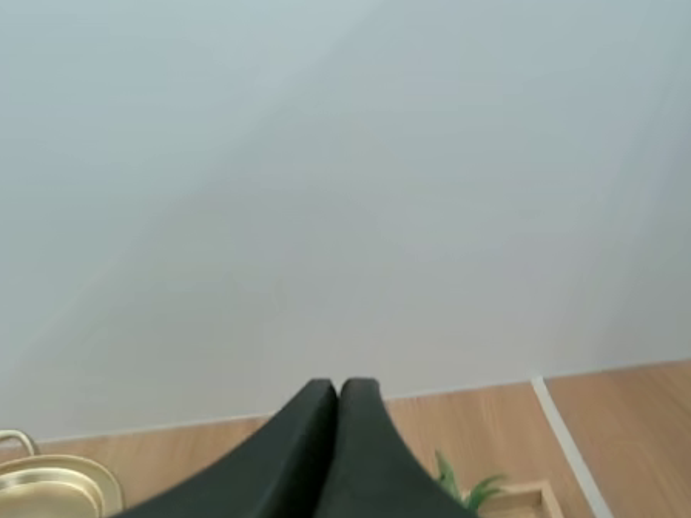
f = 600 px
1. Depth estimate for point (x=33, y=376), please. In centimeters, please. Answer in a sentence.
Relative to the camera, point (x=33, y=376) sits at a depth of 56.9 centimeters.
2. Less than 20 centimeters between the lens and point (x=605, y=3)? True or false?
false
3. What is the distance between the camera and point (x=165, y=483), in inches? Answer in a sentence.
Point (x=165, y=483) appears at a camera distance of 20.5 inches.
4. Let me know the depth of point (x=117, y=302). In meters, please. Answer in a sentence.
Point (x=117, y=302) is at a depth of 0.538 meters.
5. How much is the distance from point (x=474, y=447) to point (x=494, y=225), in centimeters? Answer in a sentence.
The vector from point (x=474, y=447) to point (x=494, y=225) has a length of 18.8 centimeters.
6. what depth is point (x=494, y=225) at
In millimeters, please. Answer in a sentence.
In this image, the depth of point (x=494, y=225) is roughly 505 millimeters.
